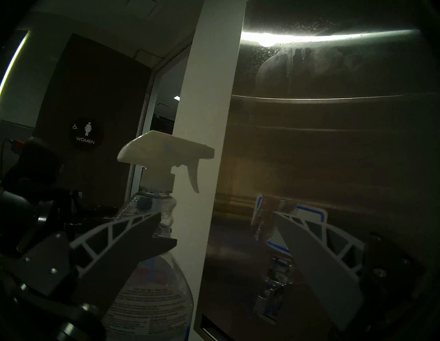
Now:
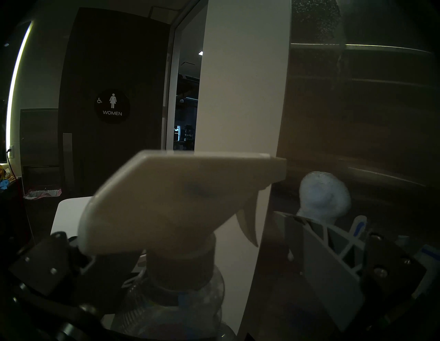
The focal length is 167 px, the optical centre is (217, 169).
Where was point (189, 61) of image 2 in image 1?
[164, 103]
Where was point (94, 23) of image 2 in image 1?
[83, 53]
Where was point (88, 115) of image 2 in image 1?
[61, 139]
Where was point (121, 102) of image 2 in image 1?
[96, 131]
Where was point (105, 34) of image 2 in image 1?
[91, 66]
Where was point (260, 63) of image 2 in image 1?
[216, 114]
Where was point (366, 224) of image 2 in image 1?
[262, 196]
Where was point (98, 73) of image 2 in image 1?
[78, 101]
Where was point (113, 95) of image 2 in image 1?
[89, 123]
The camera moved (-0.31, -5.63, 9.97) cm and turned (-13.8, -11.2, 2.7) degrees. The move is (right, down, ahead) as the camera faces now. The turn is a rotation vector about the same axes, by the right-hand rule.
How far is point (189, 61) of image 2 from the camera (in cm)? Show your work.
Same point in image 1: (164, 103)
Lens distortion: too large to triangulate
Estimated depth ≈ 307.1 cm
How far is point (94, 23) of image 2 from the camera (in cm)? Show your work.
Same point in image 1: (83, 53)
Lens distortion: too large to triangulate
Estimated depth ≈ 105.4 cm
